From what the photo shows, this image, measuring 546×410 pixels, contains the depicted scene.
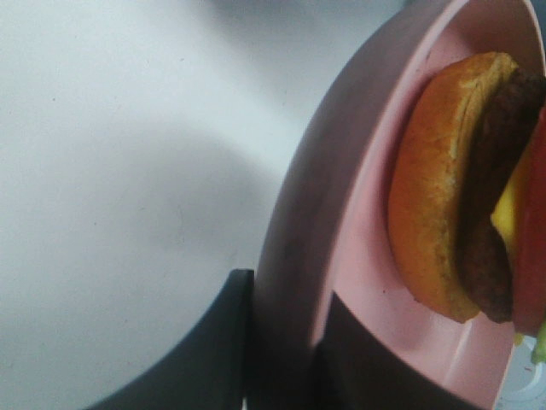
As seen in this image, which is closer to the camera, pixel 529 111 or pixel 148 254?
pixel 529 111

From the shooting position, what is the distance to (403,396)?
0.06 meters

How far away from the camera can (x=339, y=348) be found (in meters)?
0.08

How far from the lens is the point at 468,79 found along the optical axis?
0.13 meters

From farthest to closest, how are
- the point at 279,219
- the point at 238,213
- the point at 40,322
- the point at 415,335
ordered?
the point at 238,213
the point at 40,322
the point at 415,335
the point at 279,219

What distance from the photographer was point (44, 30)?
0.22 metres

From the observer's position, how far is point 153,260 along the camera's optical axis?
0.933ft

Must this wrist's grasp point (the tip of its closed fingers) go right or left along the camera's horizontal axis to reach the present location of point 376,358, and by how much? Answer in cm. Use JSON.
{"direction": "right", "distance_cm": 1.8}

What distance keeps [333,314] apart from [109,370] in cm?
23.2

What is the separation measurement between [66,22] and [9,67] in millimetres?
39

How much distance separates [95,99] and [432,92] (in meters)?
0.18

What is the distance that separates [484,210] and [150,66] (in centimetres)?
21.2

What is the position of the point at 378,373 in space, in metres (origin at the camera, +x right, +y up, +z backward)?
(0.017, -0.030, -0.069)

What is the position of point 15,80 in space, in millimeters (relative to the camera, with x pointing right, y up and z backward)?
(-126, 53, -212)

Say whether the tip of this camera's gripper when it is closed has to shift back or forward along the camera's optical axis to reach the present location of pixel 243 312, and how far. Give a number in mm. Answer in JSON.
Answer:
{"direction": "back", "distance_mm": 29}

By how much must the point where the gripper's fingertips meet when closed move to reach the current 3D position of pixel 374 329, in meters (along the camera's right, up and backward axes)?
(0.035, -0.018, -0.029)

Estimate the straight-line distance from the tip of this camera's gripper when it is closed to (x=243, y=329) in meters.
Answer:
0.04

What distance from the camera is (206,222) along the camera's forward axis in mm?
314

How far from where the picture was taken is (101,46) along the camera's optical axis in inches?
9.51

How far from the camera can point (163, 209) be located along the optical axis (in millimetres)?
285

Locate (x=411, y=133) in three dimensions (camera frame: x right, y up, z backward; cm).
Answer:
(4.5, 1.8, -13.8)

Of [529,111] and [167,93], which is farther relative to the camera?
[167,93]

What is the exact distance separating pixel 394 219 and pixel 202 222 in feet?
0.64

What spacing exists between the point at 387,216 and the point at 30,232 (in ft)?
0.61

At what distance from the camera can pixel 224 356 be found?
74mm

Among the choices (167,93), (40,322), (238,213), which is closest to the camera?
(40,322)
